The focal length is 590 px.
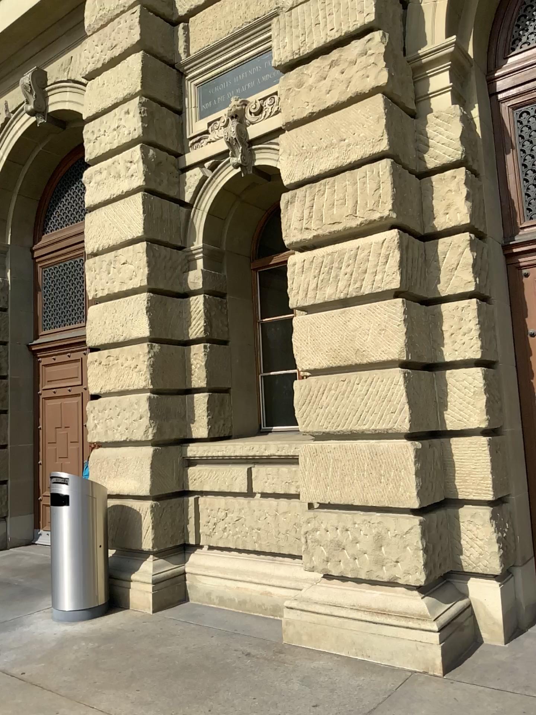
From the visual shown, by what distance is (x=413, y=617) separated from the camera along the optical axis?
3844 millimetres

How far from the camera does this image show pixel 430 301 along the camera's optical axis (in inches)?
175

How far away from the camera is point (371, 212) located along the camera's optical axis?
4.35m

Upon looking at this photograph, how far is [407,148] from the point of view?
4512 mm

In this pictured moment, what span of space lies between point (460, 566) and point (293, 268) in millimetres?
2565

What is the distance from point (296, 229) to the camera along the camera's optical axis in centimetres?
460

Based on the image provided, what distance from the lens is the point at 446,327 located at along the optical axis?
14.6 feet

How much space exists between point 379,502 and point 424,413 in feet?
2.39

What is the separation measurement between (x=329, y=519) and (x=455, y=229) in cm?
237

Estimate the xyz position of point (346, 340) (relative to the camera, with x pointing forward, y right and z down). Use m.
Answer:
(4.41, 0.59, -0.07)

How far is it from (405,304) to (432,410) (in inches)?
32.0

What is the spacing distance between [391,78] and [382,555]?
3476mm

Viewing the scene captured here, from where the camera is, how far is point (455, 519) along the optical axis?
4402 mm

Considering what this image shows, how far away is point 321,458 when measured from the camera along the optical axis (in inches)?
175

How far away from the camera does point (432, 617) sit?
149 inches

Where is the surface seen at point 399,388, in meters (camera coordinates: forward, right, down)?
(4.28, 0.95, 0.28)

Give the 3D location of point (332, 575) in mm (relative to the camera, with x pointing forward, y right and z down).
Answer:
(4402, 484, 1668)
